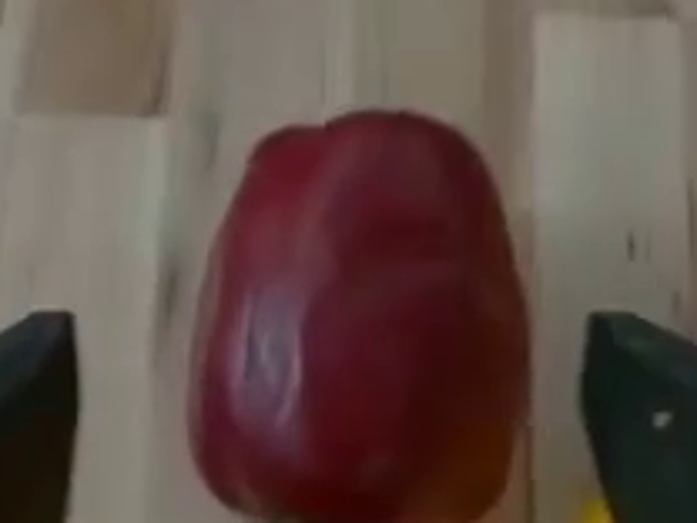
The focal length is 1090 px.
The distance from the camera to pixel (78,72) is 26.3 cm.
Depth comparison of pixel (51,434) and pixel (45,35): the farther is pixel (45,35).
Relative to the camera, pixel (477,387) sits at a depth of 19.1 cm.
The vector from pixel (444,149) to pixel (477,387) has a length of 4.5 cm.
